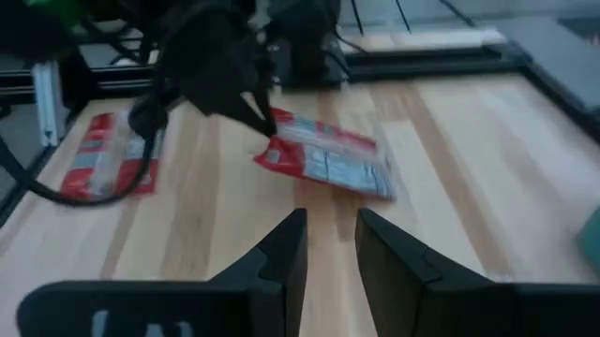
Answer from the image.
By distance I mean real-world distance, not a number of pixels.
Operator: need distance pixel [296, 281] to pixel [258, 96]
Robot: Around 8.9 inches.
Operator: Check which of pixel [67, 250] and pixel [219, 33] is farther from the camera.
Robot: Pixel [67, 250].
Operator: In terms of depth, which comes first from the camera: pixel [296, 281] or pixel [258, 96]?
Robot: Pixel [296, 281].
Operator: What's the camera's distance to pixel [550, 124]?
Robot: Around 17.0 inches.
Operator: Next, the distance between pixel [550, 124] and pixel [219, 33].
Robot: Around 18.6 inches.
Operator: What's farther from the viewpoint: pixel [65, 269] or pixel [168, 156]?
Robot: Pixel [168, 156].
